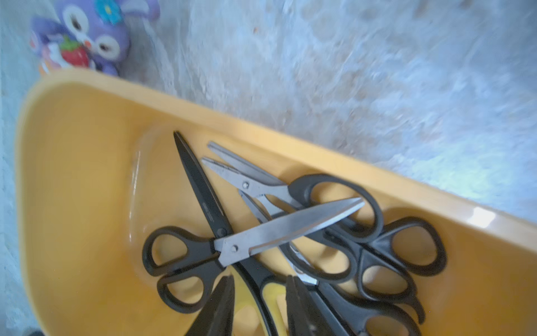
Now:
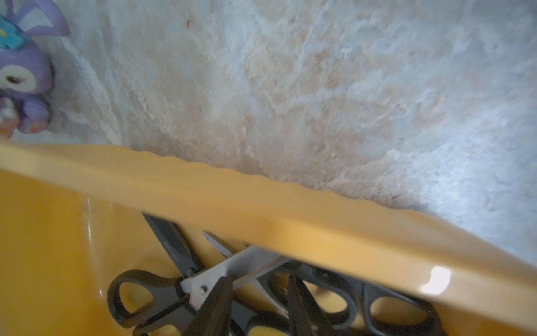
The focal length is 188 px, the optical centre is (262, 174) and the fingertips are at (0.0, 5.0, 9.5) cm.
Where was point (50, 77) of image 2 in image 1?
[127, 50]
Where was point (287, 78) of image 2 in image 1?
[326, 86]
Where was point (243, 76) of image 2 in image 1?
[291, 79]
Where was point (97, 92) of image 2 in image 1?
[165, 69]
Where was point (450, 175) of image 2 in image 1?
[439, 180]
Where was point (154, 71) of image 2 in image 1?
[218, 61]
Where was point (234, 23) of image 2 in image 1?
[292, 37]
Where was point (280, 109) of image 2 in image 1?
[316, 109]
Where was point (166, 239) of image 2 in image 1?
[204, 200]
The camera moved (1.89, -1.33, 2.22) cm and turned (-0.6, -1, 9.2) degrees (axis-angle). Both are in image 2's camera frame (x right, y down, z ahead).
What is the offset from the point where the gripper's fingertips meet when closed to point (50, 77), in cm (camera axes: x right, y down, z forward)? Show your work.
In image 1: (127, 50)
Lens distortion: small
With the camera's turn undone = (127, 50) rotated by (0.6, 1, -9.2) degrees = (113, 72)
Parallax in x = 113 - 50 = 63 px
Pixels from centre = 113 - 262 = -149 px
Depth = (focal length × move right - pixels from centre × move ahead) / parallax = (188 × 1.89 - (-149) × 2.22) / 63 = (355.32 - (-330.78)) / 63 = 686.1 / 63 = 10.9 cm
Right of the camera ≈ -12.3 cm
Down from the camera ≈ -5.3 cm
From the fingertips = (right, down, depth) - fingertips = (-12.3, -5.3, 10.9) - (0.0, 5.0, 9.5) = (-12.3, -10.3, 1.4) cm
Between the fingers? no
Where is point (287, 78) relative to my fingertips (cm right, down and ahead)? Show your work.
In image 1: (326, 86)
Lens distortion: small, but non-square pixels can throw off triangulation
Estimated depth ≈ 8.2 cm
Right of the camera ≈ 1.1 cm
Down from the camera ≈ -3.9 cm
From the fingertips = (right, down, depth) - fingertips = (1.1, -3.9, 8.2) - (0.0, 5.0, 9.5) = (1.1, -8.9, -1.3) cm
Between the fingers? no
